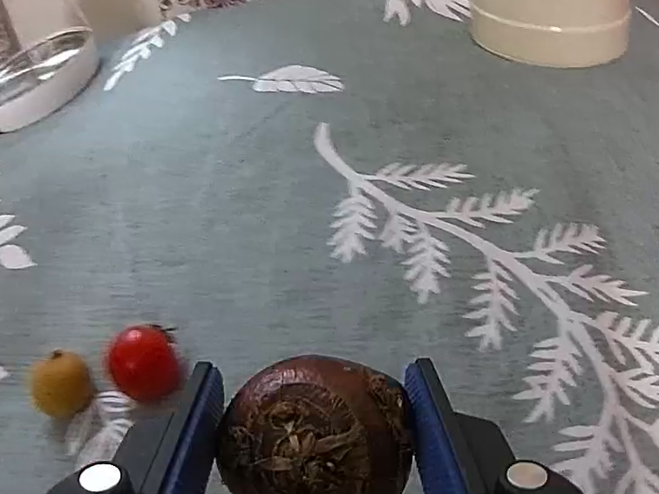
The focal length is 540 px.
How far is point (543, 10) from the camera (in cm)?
30.9
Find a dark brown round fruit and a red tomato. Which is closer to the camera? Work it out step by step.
Dark brown round fruit: at (315, 443), depth ≈ 9.7 cm
Red tomato: at (141, 361), depth ≈ 19.2 cm
Compare the depths: 9.7 < 19.2
Closer: dark brown round fruit
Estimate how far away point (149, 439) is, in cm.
8.7
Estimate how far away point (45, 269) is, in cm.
27.9
